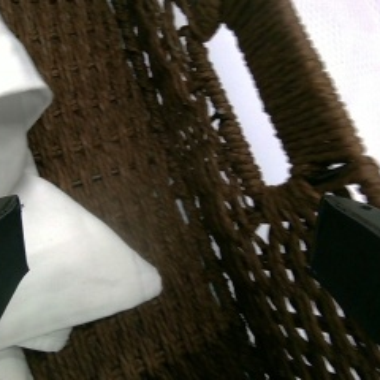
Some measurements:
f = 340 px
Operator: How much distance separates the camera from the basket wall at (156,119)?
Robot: I'd estimate 217 mm.
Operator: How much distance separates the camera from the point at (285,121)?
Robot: I'd estimate 144 mm.
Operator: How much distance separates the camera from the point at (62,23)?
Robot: I'd estimate 207 mm.
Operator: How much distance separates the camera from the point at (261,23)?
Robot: I'd estimate 141 mm.
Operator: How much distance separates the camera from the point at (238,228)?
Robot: I'd estimate 177 mm.
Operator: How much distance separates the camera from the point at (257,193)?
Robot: I'd estimate 165 mm.
